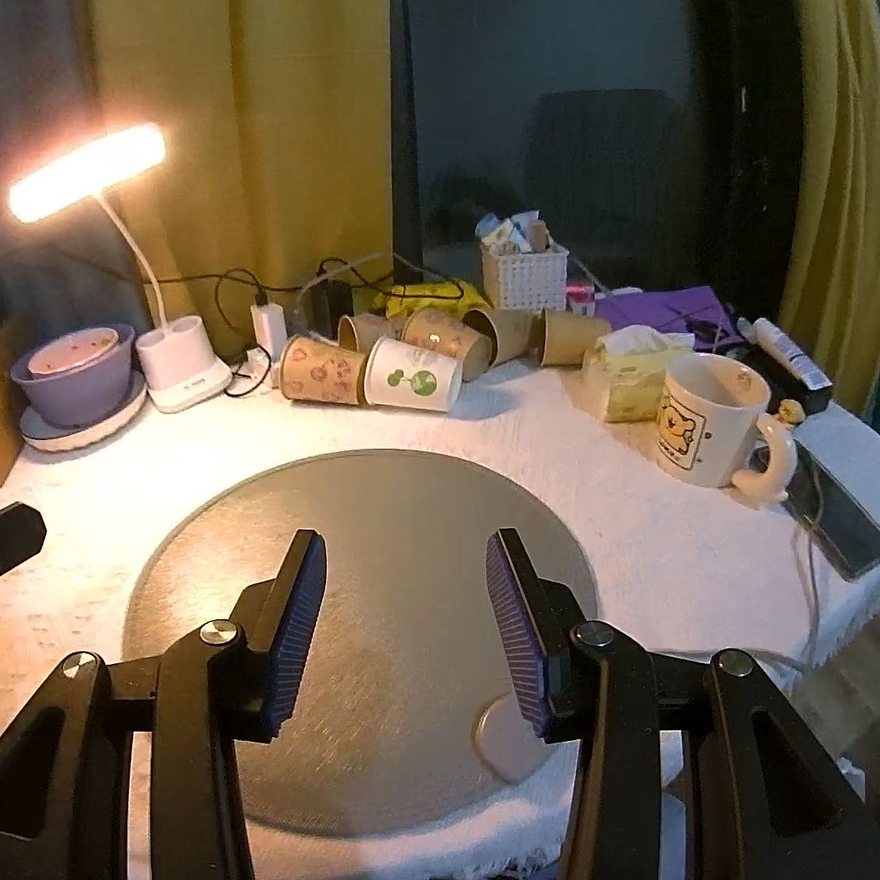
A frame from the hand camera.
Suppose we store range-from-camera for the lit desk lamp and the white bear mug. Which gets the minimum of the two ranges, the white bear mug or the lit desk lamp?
the white bear mug
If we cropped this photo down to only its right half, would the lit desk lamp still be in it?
no
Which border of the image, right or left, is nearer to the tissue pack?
right
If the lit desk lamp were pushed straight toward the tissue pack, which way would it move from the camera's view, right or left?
right
